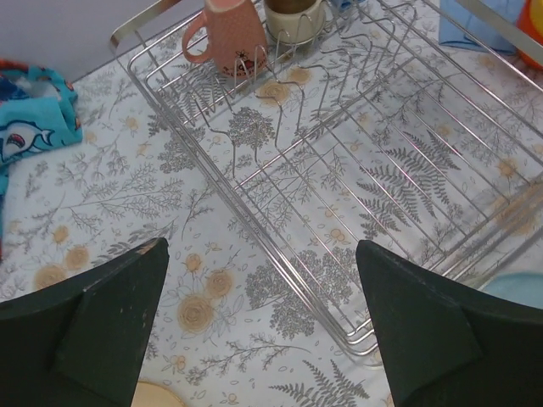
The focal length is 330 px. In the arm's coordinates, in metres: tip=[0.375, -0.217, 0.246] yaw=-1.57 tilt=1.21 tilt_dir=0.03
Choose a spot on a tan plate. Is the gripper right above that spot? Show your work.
Tan plate: pixel (153, 393)
Spot straight below the gripper: (276, 289)
Offset right in the picture ≈ -0.119 m
Offset up in the picture ≈ -0.102 m
Picture right, in the arm's axes = (cos(yaw), sin(yaw)) = (cos(-1.57), sin(-1.57)) = (0.001, -1.000)
Picture up, in the arm's axes = (-sin(yaw), cos(yaw)) = (1.000, 0.001)
Move = offset right × picture right + offset up × picture up = -0.119 × (0.001, -1.000) + (-0.102) × (1.000, 0.001) = (-0.102, 0.119) m
Target = tip + move = (0.375, -0.217) + (-0.102, 0.119) = (0.273, -0.098) m
Distance to move = √((-0.102)² + 0.119²) = 0.157 m
Lined up (within 0.02 m)? 0.157 ≥ 0.02, so no
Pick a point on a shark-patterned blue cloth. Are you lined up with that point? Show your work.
Shark-patterned blue cloth: pixel (38, 123)
Spot straight below the gripper: (276, 289)
Offset right in the picture ≈ -0.291 m
Offset up in the picture ≈ 0.193 m
Picture right, in the arm's axes = (cos(yaw), sin(yaw)) = (cos(-1.57), sin(-1.57)) = (0.001, -1.000)
Picture up, in the arm's axes = (-sin(yaw), cos(yaw)) = (1.000, 0.001)
Move = offset right × picture right + offset up × picture up = -0.291 × (0.001, -1.000) + 0.193 × (1.000, 0.001) = (0.193, 0.291) m
Target = tip + move = (0.375, -0.217) + (0.193, 0.291) = (0.568, 0.074) m
Distance to move = √(0.193² + 0.291²) = 0.349 m
Lined up (within 0.02 m)? 0.349 ≥ 0.02, so no
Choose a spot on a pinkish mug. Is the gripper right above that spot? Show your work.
Pinkish mug: pixel (236, 37)
Spot straight below the gripper: (276, 289)
Offset right in the picture ≈ -0.039 m
Offset up in the picture ≈ 0.253 m
Picture right, in the arm's axes = (cos(yaw), sin(yaw)) = (cos(-1.57), sin(-1.57)) = (0.001, -1.000)
Picture up, in the arm's axes = (-sin(yaw), cos(yaw)) = (1.000, 0.001)
Move = offset right × picture right + offset up × picture up = -0.039 × (0.001, -1.000) + 0.253 × (1.000, 0.001) = (0.253, 0.039) m
Target = tip + move = (0.375, -0.217) + (0.253, 0.039) = (0.628, -0.178) m
Distance to move = √(0.253² + 0.039²) = 0.256 m
Lined up (within 0.02 m)? 0.256 ≥ 0.02, so no
